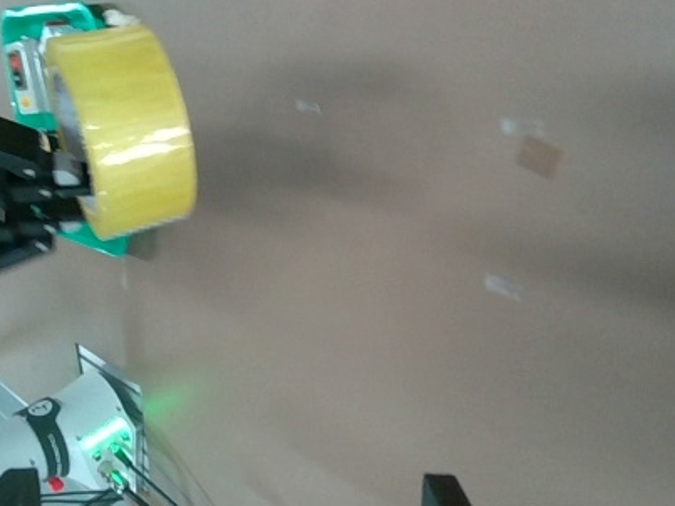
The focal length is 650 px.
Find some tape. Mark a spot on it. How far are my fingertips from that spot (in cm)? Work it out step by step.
Where the fingertips would meet: at (237, 486), depth ~ 16.4 cm
Tape: at (154, 173), depth ~ 39.7 cm
Forward = object depth - fingertip depth = 39.7 - 16.4 = 23.3 cm
Right of the fingertips ~ -6.6 cm
Down from the fingertips ~ -10.7 cm
Total distance = sqrt(forward**2 + right**2 + down**2) = sqrt(23.3**2 + (-6.6)**2 + (-10.7)**2) = 26.5 cm
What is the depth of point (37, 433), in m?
1.007
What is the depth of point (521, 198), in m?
0.496
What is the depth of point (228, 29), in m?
0.662
